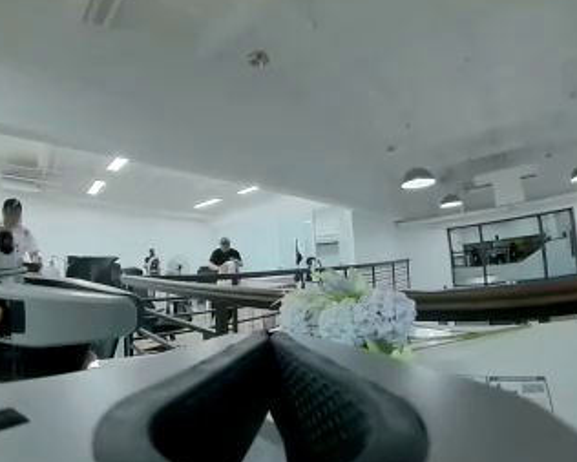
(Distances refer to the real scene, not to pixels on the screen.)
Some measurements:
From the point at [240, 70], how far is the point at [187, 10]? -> 112 cm
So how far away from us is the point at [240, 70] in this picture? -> 313 cm
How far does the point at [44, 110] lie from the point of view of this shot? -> 175 cm
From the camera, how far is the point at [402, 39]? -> 274 cm
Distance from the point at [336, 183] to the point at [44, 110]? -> 439 cm
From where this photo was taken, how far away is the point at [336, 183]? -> 496 cm
